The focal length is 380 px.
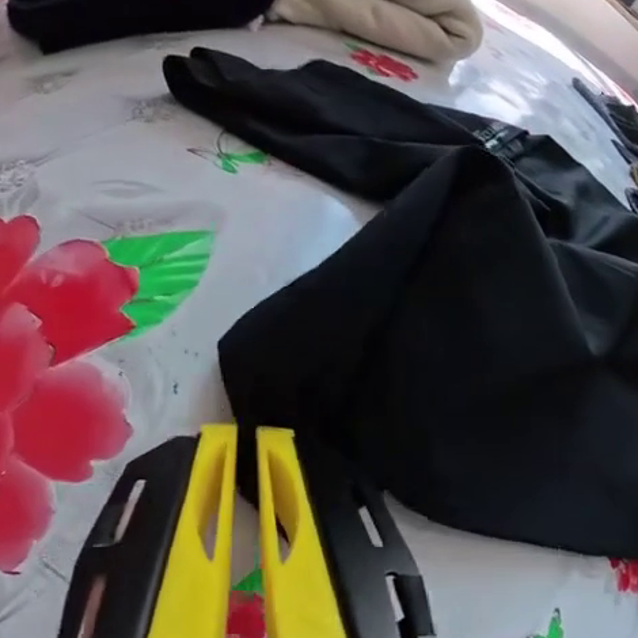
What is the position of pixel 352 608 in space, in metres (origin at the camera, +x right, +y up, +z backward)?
(0.008, -0.053, -0.058)

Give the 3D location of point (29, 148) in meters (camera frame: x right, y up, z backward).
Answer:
(-0.176, 0.125, -0.195)

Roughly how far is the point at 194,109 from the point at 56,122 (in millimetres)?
95

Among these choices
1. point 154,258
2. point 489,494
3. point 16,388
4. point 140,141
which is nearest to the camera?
point 16,388

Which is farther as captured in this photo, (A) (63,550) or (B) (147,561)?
(A) (63,550)

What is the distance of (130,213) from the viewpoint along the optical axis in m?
0.187

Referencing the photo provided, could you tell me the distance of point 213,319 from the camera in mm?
171

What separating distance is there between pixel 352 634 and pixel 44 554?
0.129m

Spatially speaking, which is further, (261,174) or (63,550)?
(261,174)

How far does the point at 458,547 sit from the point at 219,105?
0.302m

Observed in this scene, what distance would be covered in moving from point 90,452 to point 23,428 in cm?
3.3

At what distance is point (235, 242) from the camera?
19.6 centimetres

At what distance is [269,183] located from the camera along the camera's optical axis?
225mm

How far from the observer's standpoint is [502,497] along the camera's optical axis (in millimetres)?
155

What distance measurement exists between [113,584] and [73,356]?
0.387ft

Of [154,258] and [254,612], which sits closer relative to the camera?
[254,612]

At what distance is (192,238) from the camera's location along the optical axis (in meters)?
0.190

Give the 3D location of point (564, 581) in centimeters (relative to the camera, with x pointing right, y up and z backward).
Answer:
(15.4, -13.9, -16.5)

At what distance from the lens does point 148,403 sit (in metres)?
0.144

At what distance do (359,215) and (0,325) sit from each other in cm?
20.3

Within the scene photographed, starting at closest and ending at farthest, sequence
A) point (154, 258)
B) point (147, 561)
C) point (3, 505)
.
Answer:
point (147, 561) → point (3, 505) → point (154, 258)

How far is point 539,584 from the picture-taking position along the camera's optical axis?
0.524 feet

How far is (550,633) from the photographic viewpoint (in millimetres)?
148
